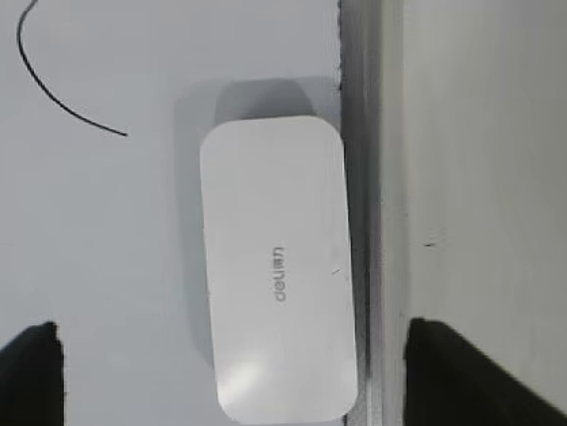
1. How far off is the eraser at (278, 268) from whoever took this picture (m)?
I'd estimate 0.27 m.
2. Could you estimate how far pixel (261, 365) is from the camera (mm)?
I'd estimate 275 mm.
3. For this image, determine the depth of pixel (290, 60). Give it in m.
About 0.29 m.
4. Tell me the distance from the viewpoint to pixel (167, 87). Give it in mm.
Depth: 295 mm.
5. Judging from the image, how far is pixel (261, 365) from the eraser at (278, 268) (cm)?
~4 cm
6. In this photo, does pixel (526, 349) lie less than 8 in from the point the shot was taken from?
no
